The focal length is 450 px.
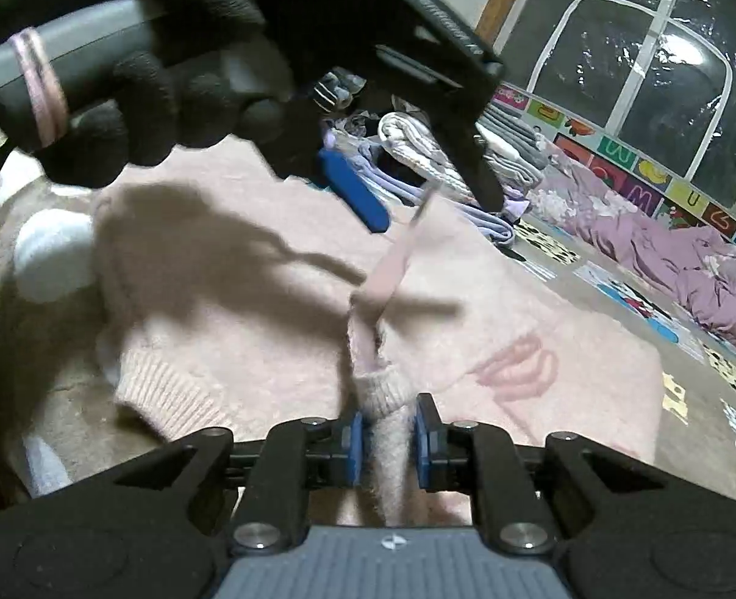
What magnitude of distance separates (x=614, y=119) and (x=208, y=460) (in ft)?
6.534

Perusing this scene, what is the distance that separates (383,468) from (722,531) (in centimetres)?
9.4

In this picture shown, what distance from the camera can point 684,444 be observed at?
0.298 metres

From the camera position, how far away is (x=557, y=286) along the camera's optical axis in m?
0.555

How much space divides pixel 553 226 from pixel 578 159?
1.879 ft

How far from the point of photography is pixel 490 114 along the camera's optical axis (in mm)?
620

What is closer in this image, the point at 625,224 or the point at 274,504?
the point at 274,504

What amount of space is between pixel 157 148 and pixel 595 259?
3.683 ft

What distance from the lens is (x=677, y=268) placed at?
127.6 centimetres

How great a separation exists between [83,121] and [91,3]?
0.048 metres

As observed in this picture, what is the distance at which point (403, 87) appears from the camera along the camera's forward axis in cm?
16.3

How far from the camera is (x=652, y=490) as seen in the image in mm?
59

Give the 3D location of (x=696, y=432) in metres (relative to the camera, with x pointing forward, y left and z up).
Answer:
(0.329, -0.304, -0.125)

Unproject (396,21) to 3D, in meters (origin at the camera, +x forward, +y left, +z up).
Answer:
(0.141, -0.009, 0.099)

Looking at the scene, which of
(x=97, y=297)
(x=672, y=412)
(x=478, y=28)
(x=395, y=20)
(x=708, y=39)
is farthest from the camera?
(x=478, y=28)

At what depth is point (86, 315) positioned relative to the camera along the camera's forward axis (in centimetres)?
17.6

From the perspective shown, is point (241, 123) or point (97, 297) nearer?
point (241, 123)

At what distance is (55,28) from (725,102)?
2.072m

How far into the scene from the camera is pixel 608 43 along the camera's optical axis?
4.990 feet

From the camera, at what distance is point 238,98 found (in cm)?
14.9

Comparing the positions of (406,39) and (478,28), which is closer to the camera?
(406,39)

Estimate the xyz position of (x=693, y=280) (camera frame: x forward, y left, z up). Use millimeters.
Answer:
(1220, -1068, 61)

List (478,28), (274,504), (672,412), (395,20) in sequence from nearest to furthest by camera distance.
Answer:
(274,504)
(395,20)
(672,412)
(478,28)
